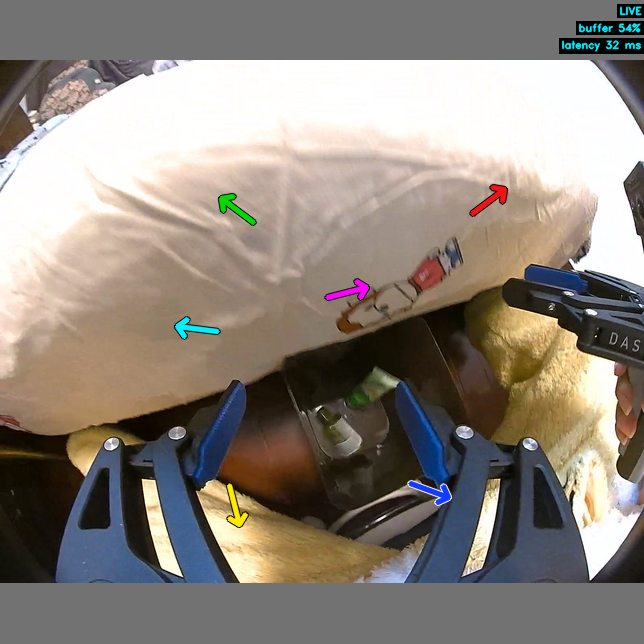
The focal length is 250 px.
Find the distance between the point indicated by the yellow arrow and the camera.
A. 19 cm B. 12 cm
A.
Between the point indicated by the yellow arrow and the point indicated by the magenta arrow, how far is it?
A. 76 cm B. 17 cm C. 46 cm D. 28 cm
D.
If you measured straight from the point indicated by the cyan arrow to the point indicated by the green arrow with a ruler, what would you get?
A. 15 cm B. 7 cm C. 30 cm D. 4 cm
B.
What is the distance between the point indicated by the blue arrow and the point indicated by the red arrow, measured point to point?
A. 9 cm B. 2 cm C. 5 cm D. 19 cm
D.
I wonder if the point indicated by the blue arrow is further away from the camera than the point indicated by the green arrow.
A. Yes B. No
B.
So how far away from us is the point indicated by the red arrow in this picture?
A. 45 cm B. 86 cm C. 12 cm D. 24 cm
C.
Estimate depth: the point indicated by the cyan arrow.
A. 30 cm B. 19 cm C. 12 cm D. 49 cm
C.
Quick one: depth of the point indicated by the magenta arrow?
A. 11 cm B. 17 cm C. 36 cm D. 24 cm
B.
